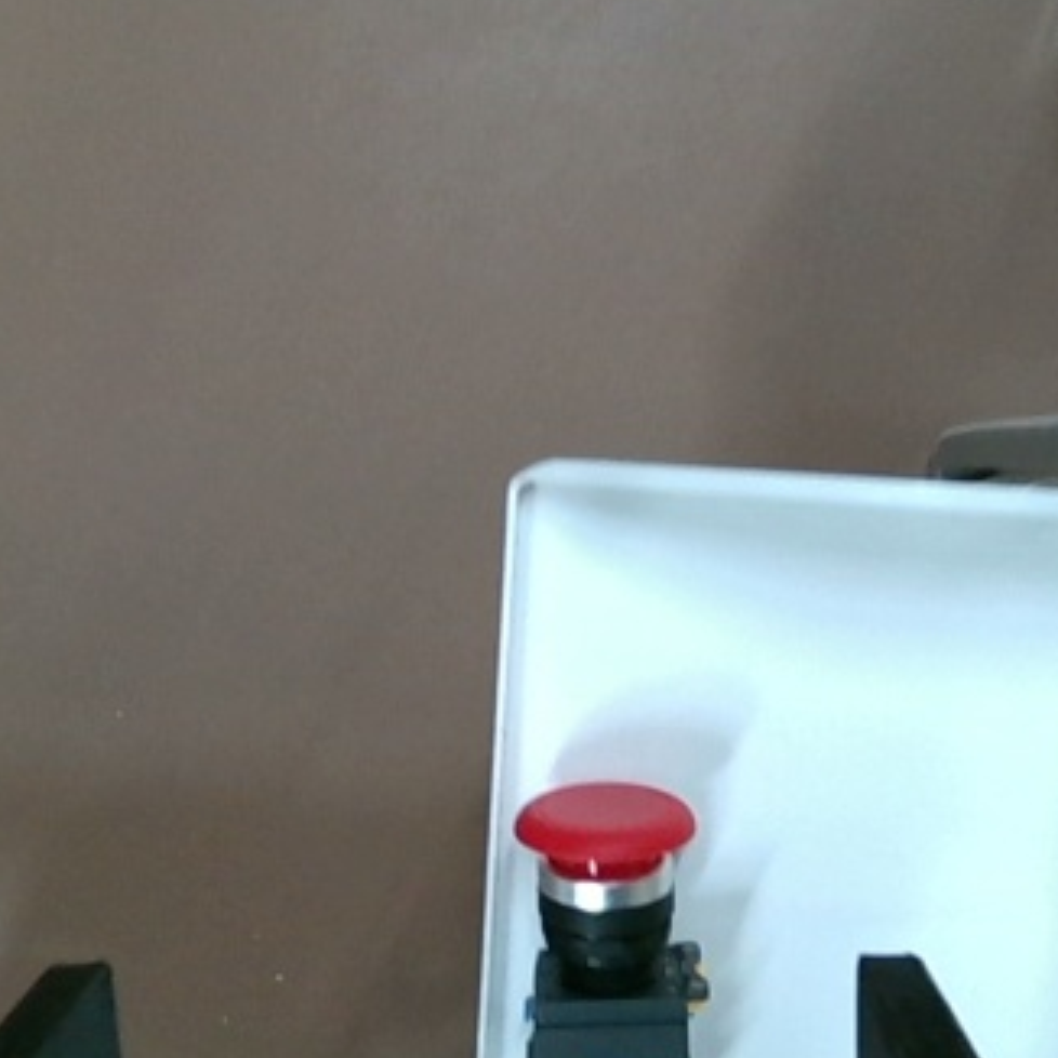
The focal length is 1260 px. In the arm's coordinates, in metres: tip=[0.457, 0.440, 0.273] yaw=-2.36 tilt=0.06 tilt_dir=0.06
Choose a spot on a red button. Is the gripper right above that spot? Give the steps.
Red button: at (605, 829)
Where the gripper would land: (536, 763)
Gap right in the picture ≈ 0.015 m
Gap up in the picture ≈ -0.006 m
Picture right, in the arm's axes = (cos(yaw), sin(yaw)) = (cos(-2.36), sin(-2.36)) = (-0.710, -0.704)
Picture up, in the arm's axes = (-sin(yaw), cos(yaw)) = (0.704, -0.710)
Move = gap right * picture right + gap up * picture up = 0.015 * (-0.710, -0.704) + (-0.006) * (0.704, -0.710) = (-0.015, -0.006) m
New position = tip + move = (0.457, 0.440) + (-0.015, -0.006) = (0.442, 0.434) m
Distance to move = sqrt((-0.015)^2 + (-0.006)^2) = 0.016 m
Lined up (within 0.02 m)? 0.016 < 0.02, so yes
